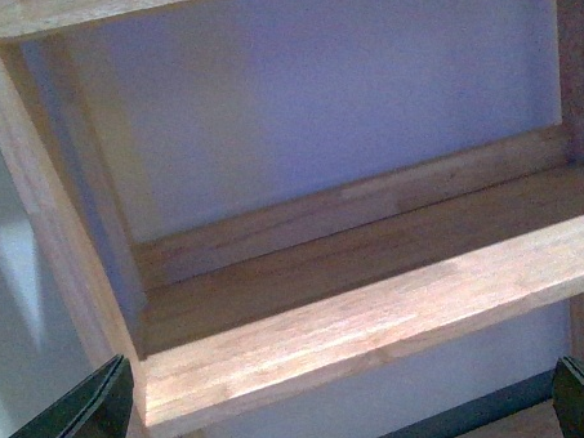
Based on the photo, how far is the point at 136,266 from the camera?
23.02 inches

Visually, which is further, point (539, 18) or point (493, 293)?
point (539, 18)

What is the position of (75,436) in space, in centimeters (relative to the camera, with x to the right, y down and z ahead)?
(-3.4, 3.4, 7.7)

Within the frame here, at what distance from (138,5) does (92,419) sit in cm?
26.4

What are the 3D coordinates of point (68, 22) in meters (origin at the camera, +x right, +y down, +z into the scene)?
(-0.120, -0.106, 0.286)

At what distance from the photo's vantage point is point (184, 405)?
14.33 inches

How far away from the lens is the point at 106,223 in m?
0.563

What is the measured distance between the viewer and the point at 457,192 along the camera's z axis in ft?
2.210

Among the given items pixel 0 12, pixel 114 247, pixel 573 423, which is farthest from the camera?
pixel 114 247

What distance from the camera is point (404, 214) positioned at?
65.3 centimetres

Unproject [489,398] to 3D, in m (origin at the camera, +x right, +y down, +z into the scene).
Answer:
(0.313, 0.285, 0.787)

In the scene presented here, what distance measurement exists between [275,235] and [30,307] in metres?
0.298

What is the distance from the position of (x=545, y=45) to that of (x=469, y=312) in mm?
465

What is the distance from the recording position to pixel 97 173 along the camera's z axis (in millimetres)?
552

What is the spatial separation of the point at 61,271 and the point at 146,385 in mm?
141

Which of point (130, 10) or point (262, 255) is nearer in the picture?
point (130, 10)

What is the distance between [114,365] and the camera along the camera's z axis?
0.095 metres

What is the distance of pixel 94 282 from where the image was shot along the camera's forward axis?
0.336 meters

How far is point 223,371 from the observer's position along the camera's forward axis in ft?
1.303

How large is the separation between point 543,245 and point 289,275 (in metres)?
0.254

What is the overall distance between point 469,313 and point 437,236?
0.177 meters

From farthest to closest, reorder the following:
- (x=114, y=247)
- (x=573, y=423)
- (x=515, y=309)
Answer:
(x=114, y=247) → (x=515, y=309) → (x=573, y=423)

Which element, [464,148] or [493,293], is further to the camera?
[464,148]
